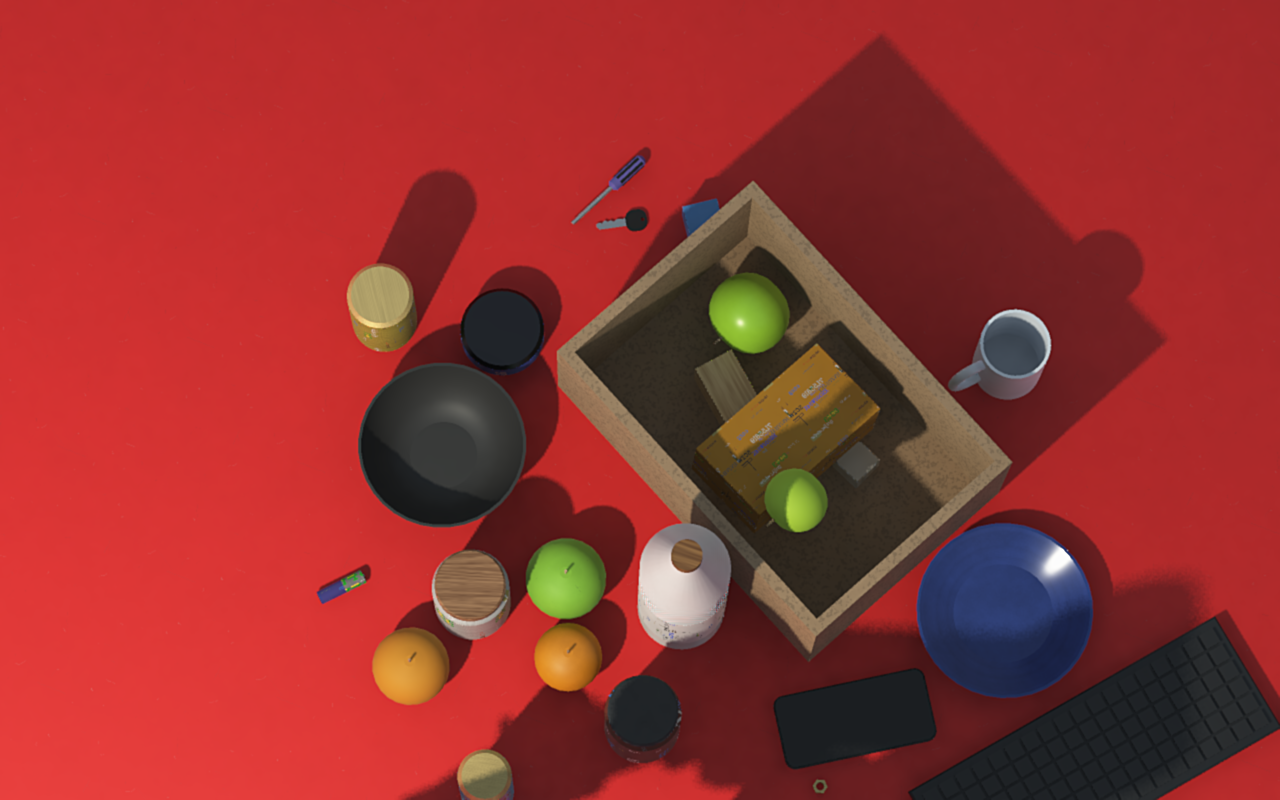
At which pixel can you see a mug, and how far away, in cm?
[1007, 356], 505.4 cm

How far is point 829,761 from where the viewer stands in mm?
4967

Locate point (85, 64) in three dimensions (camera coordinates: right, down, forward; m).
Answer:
(-0.572, -0.346, 5.110)

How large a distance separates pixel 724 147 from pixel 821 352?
27.5 cm

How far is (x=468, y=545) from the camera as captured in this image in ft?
16.451

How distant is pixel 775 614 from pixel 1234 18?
31.39 inches

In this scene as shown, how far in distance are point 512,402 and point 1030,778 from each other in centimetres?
64.1

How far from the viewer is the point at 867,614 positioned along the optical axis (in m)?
5.004

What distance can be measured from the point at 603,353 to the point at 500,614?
294 millimetres

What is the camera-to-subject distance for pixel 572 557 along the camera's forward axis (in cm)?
494.0

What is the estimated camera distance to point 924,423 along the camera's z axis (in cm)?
501.7

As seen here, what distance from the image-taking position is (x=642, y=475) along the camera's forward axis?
5.012 meters

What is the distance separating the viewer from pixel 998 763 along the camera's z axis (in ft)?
16.268

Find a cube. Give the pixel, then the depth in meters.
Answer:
(857,464), 4.998 meters

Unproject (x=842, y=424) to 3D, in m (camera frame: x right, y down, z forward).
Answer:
(0.201, 0.024, 4.929)

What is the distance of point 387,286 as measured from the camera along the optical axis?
4.942 metres
